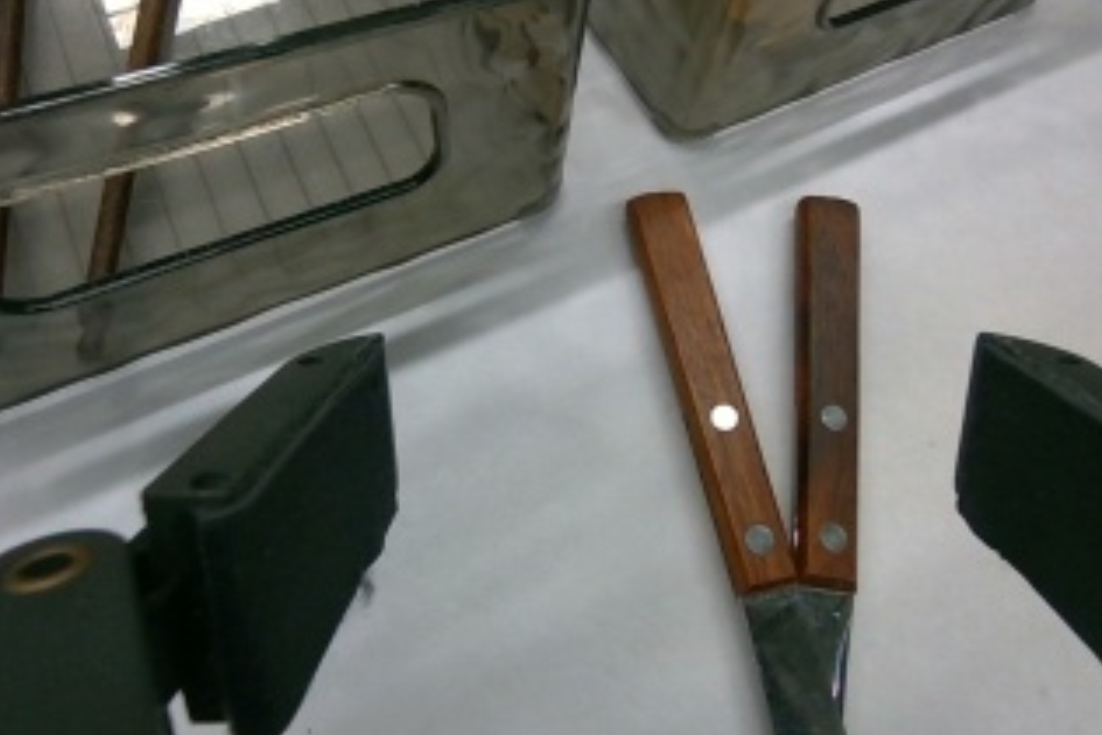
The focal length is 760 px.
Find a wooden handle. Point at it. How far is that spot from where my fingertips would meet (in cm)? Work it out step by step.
Where the fingertips would meet: at (687, 366), depth: about 11.2 cm
Wooden handle: at (662, 229), depth: about 18.8 cm
Ahead = object depth - fingertip depth = 18.8 - 11.2 = 7.6 cm
Right of the fingertips: about 0.1 cm
Down from the fingertips: about -2.9 cm
Total distance = sqrt(ahead^2 + right^2 + down^2) = sqrt(7.6^2 + 0.1^2 + (-2.9)^2) = 8.1 cm
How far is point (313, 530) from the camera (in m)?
0.075
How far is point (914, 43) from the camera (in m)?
0.230
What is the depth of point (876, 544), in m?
0.171
